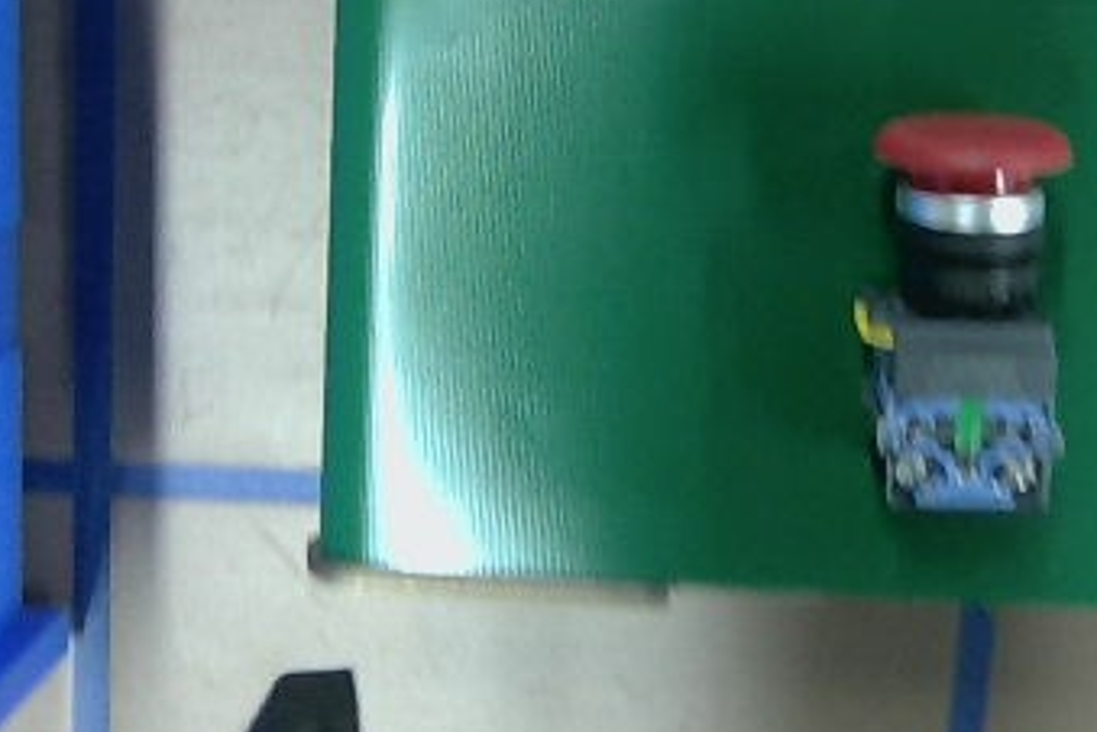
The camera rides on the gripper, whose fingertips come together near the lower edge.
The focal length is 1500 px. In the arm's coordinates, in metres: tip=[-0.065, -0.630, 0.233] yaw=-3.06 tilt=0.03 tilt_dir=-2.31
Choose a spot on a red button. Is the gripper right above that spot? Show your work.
Red button: at (946, 153)
Going straight down, the gripper lands at: (760, 359)
Error right in the image ≈ 0.038 m
Error up in the image ≈ 0.045 m
Image right, in the arm's axes = (cos(yaw), sin(yaw)) = (cos(-3.06), sin(-3.06)) = (-0.997, -0.082)
Image up, in the arm's axes = (-sin(yaw), cos(yaw)) = (0.082, -0.997)
Move = error right × image right + error up × image up = 0.038 × (-0.997, -0.082) + 0.045 × (0.082, -0.997) = (-0.034, -0.048) m
Target = tip + move = (-0.065, -0.630) + (-0.034, -0.048) = (-0.099, -0.678) m
Distance to move = √((-0.034)² + (-0.048)²) = 0.059 m
Lined up (within 0.02 m)? 0.059 ≥ 0.02, so no
